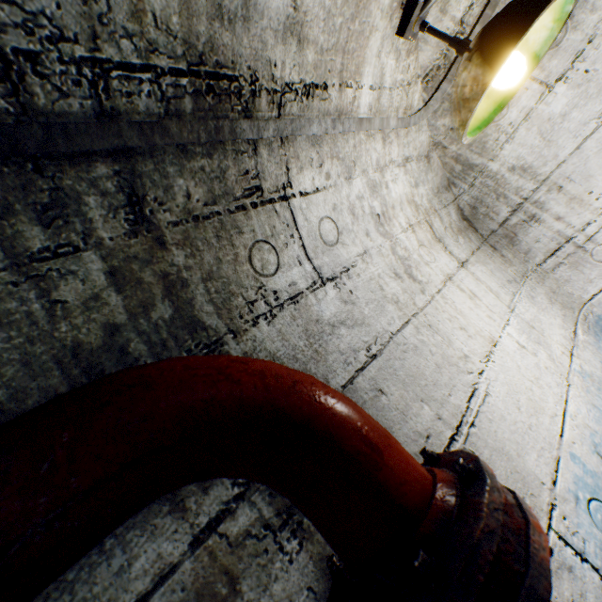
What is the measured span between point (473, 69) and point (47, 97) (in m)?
1.16

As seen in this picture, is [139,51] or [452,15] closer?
[139,51]

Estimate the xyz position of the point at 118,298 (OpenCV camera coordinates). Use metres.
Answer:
(-0.40, -0.01, 0.66)

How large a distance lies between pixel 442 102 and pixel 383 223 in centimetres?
82

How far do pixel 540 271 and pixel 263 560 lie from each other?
85.0 inches

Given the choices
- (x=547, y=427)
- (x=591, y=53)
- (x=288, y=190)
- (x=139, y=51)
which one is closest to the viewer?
(x=139, y=51)

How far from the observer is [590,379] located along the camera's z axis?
1.40 metres

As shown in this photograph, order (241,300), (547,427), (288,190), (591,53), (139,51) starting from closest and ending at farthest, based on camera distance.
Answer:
(139,51)
(241,300)
(288,190)
(547,427)
(591,53)

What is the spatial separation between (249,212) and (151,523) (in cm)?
78

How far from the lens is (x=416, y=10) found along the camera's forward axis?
3.67ft

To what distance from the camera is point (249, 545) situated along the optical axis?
0.61 metres

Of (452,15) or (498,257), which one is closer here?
(452,15)

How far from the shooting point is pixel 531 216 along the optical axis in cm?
187

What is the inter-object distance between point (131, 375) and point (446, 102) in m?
1.96

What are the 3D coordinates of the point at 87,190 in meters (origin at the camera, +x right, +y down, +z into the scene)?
(-0.44, -0.23, 0.62)

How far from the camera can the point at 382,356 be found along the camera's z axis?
3.45ft

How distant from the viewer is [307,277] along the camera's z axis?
1030mm

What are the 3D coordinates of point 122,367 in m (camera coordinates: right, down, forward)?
(-0.38, 0.14, 0.65)

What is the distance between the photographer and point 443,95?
1.58 meters

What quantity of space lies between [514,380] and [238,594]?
1200 millimetres

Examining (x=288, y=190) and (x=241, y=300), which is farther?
(x=288, y=190)

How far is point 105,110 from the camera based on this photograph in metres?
0.61

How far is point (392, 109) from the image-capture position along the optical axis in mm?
1420
